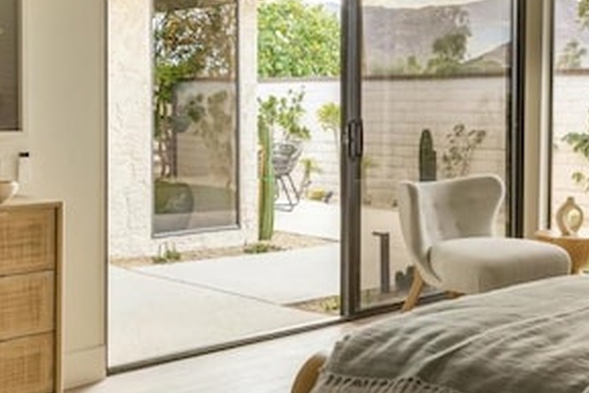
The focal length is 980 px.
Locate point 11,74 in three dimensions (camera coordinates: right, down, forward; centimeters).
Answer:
(-107, -47, 389)

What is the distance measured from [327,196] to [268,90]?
1.07 meters

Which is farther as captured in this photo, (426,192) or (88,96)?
(426,192)

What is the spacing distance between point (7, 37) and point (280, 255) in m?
4.06

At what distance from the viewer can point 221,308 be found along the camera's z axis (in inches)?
232

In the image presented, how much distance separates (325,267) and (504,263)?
2.74m

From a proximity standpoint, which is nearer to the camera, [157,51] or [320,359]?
[320,359]

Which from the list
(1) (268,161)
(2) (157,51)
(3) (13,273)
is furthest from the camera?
(1) (268,161)

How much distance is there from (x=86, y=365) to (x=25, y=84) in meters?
1.20

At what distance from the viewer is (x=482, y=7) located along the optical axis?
6.12 meters

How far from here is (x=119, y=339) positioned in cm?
521

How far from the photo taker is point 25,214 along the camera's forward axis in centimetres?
353

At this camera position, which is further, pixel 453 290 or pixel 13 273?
pixel 453 290

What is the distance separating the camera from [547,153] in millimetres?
6464

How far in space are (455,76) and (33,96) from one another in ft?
9.34

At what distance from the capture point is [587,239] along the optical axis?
17.8ft

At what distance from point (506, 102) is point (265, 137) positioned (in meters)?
2.23

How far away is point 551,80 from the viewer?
21.1 ft

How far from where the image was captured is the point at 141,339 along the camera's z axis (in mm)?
5225

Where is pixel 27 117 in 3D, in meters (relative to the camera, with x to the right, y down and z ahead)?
(-1.04, -0.31, 3.97)

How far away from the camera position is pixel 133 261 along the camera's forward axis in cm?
720

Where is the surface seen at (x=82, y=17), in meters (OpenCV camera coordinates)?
(-0.86, -0.74, 4.16)

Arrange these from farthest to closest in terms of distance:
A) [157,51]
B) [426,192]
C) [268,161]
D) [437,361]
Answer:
[268,161] > [157,51] > [426,192] > [437,361]
